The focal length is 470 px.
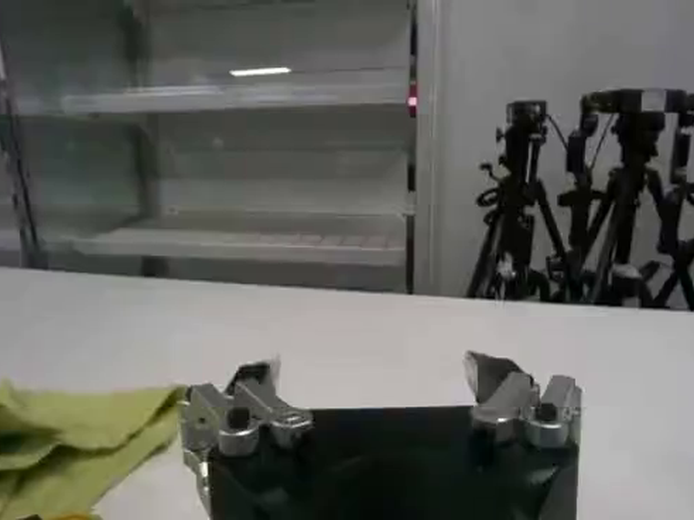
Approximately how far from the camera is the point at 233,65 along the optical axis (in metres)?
1.472

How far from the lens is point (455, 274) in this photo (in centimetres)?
157.1

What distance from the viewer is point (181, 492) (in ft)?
0.929

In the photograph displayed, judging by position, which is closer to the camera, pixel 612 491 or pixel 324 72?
pixel 612 491

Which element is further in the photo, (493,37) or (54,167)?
(493,37)

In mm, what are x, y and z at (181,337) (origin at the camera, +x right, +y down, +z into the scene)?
(-178, 83, 509)

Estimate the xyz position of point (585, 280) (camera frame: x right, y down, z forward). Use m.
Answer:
(0.584, 0.050, 1.115)

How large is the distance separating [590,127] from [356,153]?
2.105 feet

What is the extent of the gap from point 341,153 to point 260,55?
0.389 metres

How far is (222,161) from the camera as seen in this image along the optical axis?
5.008 ft

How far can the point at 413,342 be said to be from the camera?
18.84 inches

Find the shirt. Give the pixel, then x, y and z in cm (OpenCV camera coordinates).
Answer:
(23, 430), at (-22.7, 11.9, 33.2)

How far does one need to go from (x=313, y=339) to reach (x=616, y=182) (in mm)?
938

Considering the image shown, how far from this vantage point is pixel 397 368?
429 millimetres

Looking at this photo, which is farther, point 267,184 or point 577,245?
point 267,184

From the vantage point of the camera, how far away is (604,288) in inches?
42.83

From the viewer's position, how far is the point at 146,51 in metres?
1.519

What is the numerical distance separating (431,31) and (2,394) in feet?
4.444
